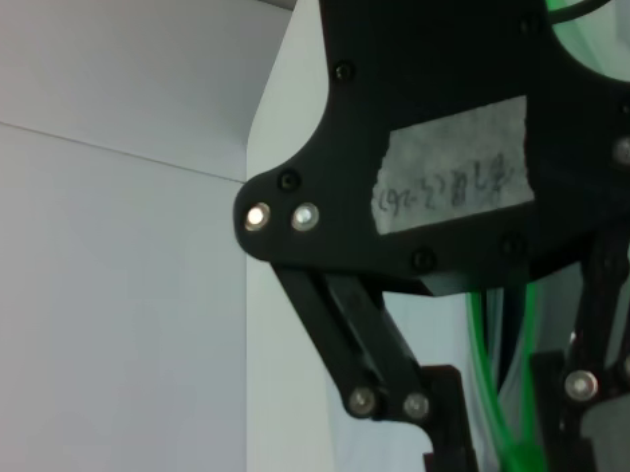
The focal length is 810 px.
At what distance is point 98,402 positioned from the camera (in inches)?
23.76

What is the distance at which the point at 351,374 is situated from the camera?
0.15 meters

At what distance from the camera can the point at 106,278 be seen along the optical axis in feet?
2.22

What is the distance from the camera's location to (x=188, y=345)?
660mm

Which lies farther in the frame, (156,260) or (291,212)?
(156,260)

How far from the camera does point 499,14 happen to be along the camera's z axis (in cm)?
14.7

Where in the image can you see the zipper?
(515, 467)

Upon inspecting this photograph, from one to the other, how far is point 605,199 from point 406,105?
38 millimetres

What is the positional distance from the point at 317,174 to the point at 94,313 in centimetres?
53.1

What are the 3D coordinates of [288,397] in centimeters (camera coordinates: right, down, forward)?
(-1.7, 10.8, 54.2)

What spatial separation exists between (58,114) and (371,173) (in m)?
0.68

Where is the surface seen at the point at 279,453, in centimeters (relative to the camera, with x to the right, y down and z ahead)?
(-2.3, 14.4, 53.7)

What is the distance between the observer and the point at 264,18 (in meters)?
0.96

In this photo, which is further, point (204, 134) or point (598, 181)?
point (204, 134)

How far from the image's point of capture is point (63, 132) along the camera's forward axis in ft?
2.48

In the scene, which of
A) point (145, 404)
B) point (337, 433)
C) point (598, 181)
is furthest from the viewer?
point (145, 404)

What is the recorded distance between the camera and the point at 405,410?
0.15 meters

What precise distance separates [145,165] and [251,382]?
9.76 inches
